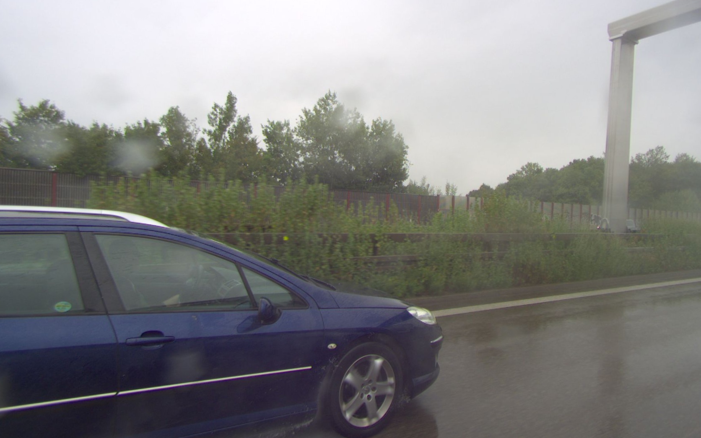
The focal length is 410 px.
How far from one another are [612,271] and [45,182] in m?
26.4

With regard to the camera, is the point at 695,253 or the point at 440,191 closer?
the point at 695,253

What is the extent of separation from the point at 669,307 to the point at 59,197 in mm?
28127

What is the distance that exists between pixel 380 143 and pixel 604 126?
22.8 m

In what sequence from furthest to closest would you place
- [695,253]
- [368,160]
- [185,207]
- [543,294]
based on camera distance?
1. [368,160]
2. [695,253]
3. [543,294]
4. [185,207]

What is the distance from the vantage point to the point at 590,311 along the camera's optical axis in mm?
11228

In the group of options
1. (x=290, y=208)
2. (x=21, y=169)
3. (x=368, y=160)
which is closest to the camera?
(x=290, y=208)

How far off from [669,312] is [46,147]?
29.1 metres

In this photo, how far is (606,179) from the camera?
1498 cm

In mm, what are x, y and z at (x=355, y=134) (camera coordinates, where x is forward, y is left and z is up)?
(33462, -381, 6572)

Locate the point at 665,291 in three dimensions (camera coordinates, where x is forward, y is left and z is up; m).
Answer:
(13.47, -9.89, -2.20)

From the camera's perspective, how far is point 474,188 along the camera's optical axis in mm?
9969

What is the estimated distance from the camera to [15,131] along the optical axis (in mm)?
24293

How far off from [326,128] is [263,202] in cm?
2616

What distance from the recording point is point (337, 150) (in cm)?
3632

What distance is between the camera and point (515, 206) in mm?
10558

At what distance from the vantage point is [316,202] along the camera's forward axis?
738cm

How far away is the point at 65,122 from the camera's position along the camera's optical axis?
25578mm

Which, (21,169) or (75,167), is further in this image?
(75,167)

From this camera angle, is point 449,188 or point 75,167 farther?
point 449,188

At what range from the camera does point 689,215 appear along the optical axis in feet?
55.5

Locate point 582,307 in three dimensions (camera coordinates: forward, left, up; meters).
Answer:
(11.24, -6.15, -2.26)

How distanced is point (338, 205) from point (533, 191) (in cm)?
583
